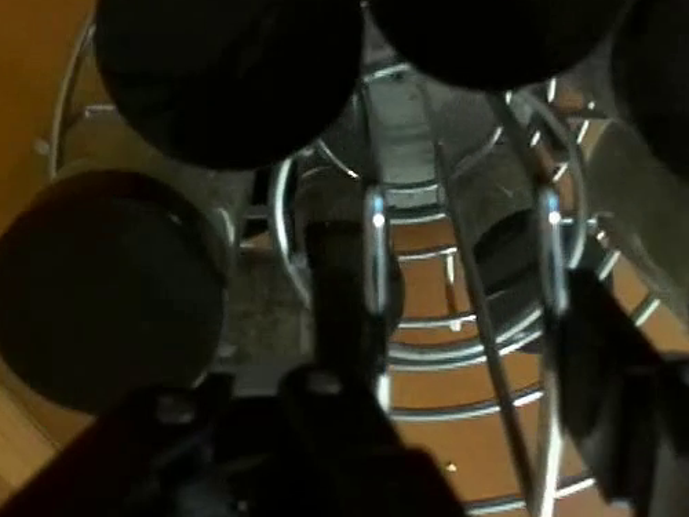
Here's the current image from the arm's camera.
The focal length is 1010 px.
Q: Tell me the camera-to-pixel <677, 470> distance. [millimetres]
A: 121 mm.
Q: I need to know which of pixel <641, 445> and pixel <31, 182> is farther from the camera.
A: Pixel <31, 182>.
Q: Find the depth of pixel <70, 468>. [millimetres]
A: 109 mm.
